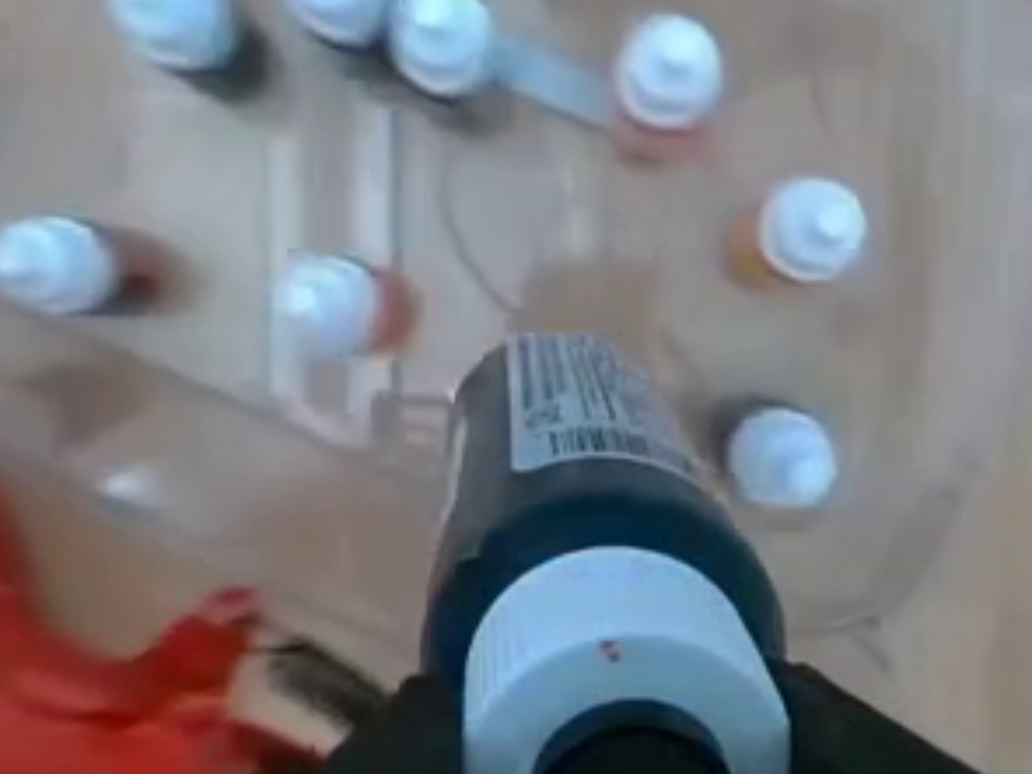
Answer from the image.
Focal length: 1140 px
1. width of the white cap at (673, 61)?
2.0 cm.
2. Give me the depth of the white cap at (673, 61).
21.6 cm.
